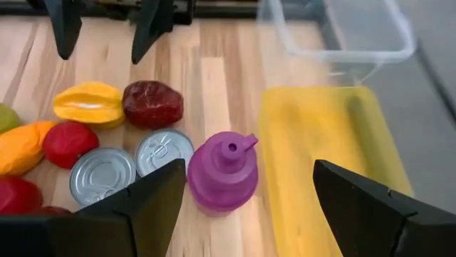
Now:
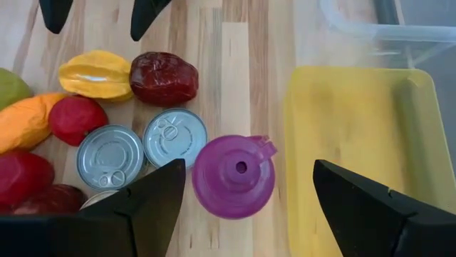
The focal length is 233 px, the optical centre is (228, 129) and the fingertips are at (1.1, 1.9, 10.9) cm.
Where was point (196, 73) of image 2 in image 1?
[181, 98]
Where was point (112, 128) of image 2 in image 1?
[105, 150]
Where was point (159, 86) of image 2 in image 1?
[150, 108]
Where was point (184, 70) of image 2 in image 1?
[171, 95]
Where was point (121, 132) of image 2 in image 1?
[113, 153]
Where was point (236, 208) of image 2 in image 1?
[230, 192]
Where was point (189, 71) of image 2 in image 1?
[176, 96]
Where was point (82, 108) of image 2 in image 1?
[76, 132]
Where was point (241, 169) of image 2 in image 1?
[233, 149]
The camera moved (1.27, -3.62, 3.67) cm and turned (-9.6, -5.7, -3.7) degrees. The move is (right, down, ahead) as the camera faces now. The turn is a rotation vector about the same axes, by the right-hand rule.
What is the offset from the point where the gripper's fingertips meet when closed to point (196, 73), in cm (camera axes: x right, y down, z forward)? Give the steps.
Match in image 1: (181, 98)
Lens distortion: small
Corrected for the turn = (181, 98) rotated by (9.6, 5.7, 3.7) degrees = (207, 55)
Disparity in y = 55 - 73 = -18 px
Pixels from centre = 55 - 129 = -74 px
Depth = (focal length * move down - pixels from centre * move ahead) / disparity = (233 * (-3.62) - (-74) * 3.67) / (-18) = (-843.46 - (-271.58)) / (-18) = -571.88 / (-18) = 31.8 cm
Right of the camera = (x - centre x) * depth / focal length = (196 - 228) * 31.8 / 233 = -4.4 cm
Down from the camera = (y - centre y) * depth / focal length = (73 - 129) * 31.8 / 233 = -7.6 cm
Offset = (right, down, depth) - fingertips = (-4.4, -7.6, 31.8) - (1.1, 1.9, 10.9) = (-5.5, -9.5, 20.9) cm
If I closed now, would that point be between the fingertips? no
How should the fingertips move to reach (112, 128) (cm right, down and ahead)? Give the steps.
Match in image 1: (105, 150)
Lens distortion: small
Corrected for the turn = (105, 150) rotated by (9.6, 5.7, 3.7) degrees = (133, 104)
Disparity in y = 104 - 128 = -24 px
Pixels from centre = 104 - 129 = -25 px
Depth = (focal length * move down - pixels from centre * move ahead) / disparity = (233 * (-3.62) - (-25) * 3.67) / (-24) = (-843.46 - (-91.75)) / (-24) = -751.71 / (-24) = 31.3 cm
Right of the camera = (x - centre x) * depth / focal length = (112 - 228) * 31.3 / 233 = -15.6 cm
Down from the camera = (y - centre y) * depth / focal length = (128 - 129) * 31.3 / 233 = -0.1 cm
Offset = (right, down, depth) - fingertips = (-15.6, -0.1, 31.3) - (1.1, 1.9, 10.9) = (-16.7, -2.0, 20.4) cm
If I closed now, would that point be between the fingertips? no
